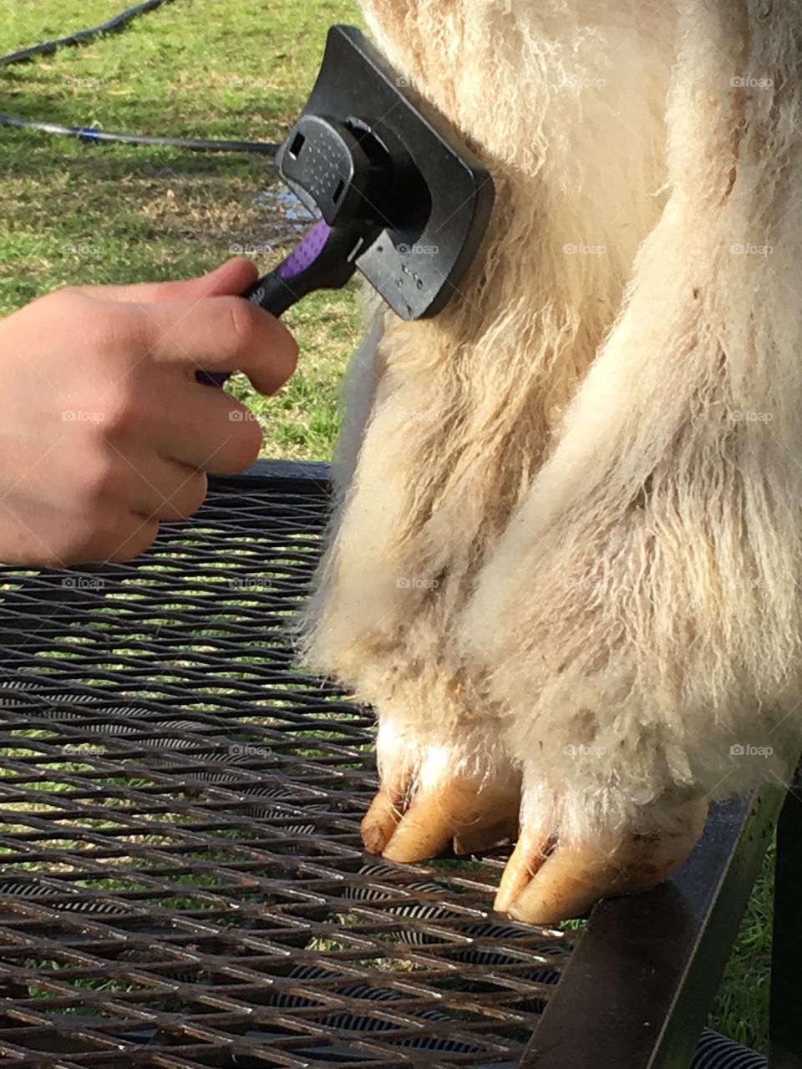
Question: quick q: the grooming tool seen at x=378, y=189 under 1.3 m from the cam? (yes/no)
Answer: yes

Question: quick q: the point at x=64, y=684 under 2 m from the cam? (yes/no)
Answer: yes

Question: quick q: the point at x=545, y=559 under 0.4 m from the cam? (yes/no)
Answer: no

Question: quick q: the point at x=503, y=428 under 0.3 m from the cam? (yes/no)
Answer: no

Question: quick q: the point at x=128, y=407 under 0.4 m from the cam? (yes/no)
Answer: no

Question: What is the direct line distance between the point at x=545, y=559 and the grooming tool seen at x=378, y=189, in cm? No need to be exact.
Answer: 14 cm

